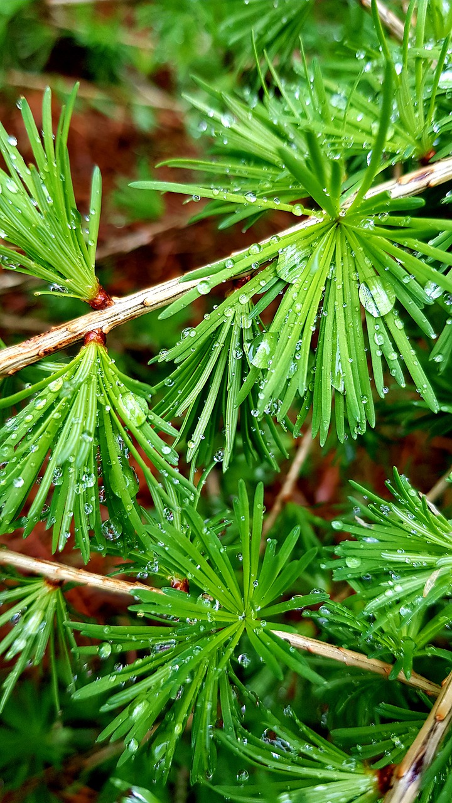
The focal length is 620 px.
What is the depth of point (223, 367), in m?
0.114
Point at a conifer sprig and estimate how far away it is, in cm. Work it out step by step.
Location: (201, 637)
Opposite edges: (123, 760), (262, 487)
Size in pixels = √((262 − 123)² + (760 − 487)²) = 306 px
Physical size ≈ 5.1 cm
Depth = focal length × physical size / size in pixels = 620 × 5.1 / 306 = 10.3 cm
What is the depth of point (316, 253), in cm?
10.0
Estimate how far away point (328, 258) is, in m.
0.102
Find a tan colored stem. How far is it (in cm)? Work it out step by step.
Location: (357, 661)
Opposite edges: (274, 630), (439, 690)
Size in pixels = √((439 − 274)² + (690 − 630)²) = 176 px
Physical size ≈ 3.3 cm
Depth = focal length × physical size / size in pixels = 620 × 3.3 / 176 = 11.6 cm
